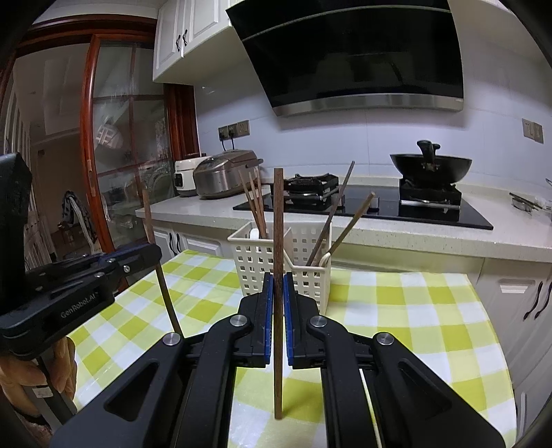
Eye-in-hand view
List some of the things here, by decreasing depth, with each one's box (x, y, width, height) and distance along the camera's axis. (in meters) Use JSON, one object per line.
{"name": "wall power outlet", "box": [218, 120, 32, 20], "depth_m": 1.196}
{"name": "white rice cooker", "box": [174, 157, 34, 40], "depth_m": 1.120}
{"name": "silver rice cooker", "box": [193, 150, 71, 49], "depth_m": 0.907}
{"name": "black gas stove", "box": [263, 174, 230, 56], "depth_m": 0.484}
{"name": "black wok", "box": [391, 154, 81, 32], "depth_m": 0.440}
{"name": "white plastic basket", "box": [228, 221, 104, 93], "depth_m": 0.318}

